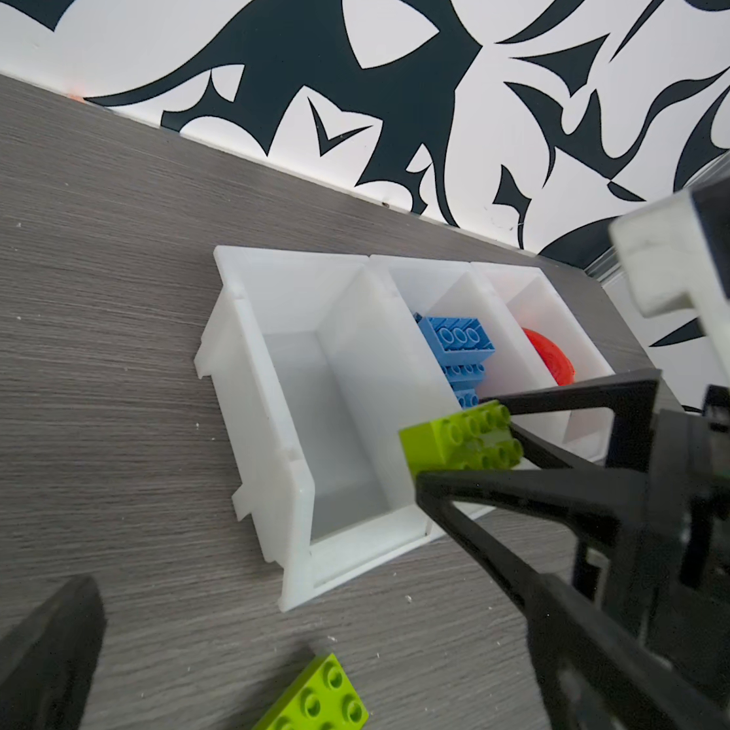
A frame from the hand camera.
Measured sideways from the fingers, the position of the green brick at x=309, y=728 is 0.1 centimeters to the right.
In end-effector coordinates, the vertical delta from the gripper's pointing axis to the green brick at x=309, y=728 is 14.7 centimeters down.
To be level with the green brick at x=309, y=728, the gripper must still advance 4.6 centimeters.
